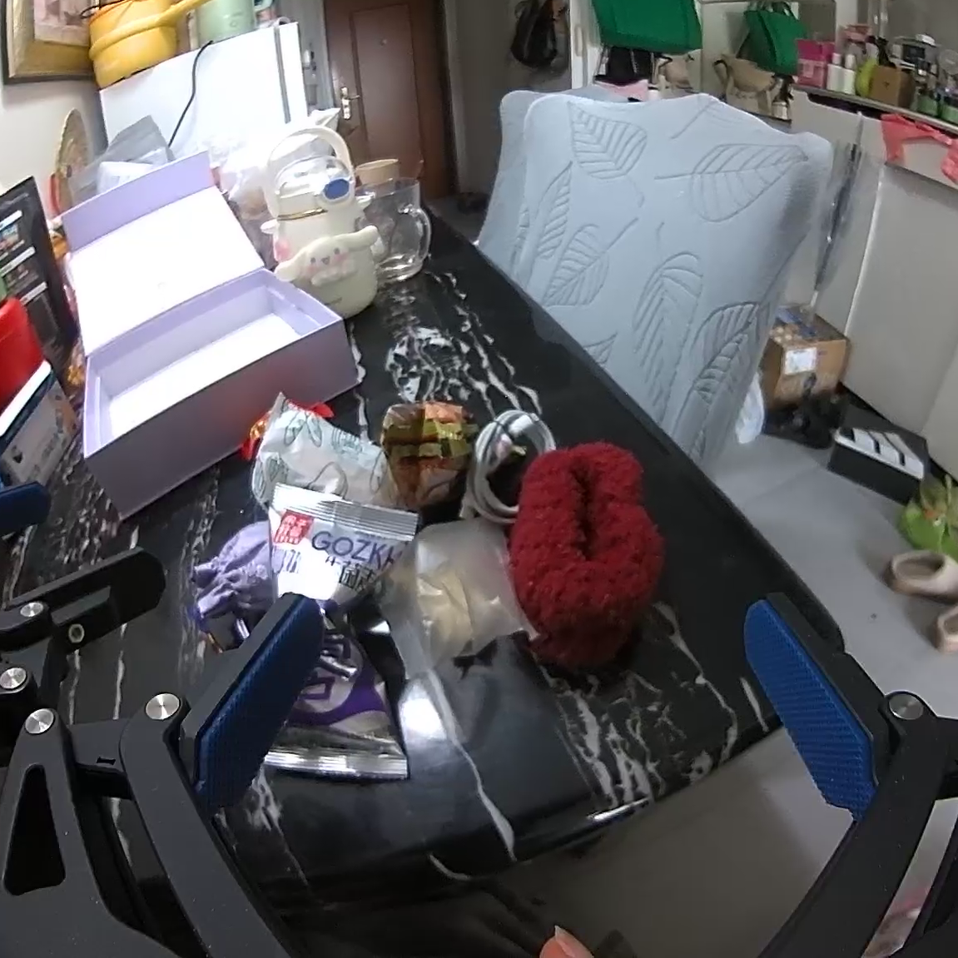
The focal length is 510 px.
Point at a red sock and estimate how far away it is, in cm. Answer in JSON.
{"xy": [586, 550], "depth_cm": 21.0}
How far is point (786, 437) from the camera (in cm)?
143.9
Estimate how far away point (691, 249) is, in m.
0.448
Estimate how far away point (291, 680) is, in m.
0.089
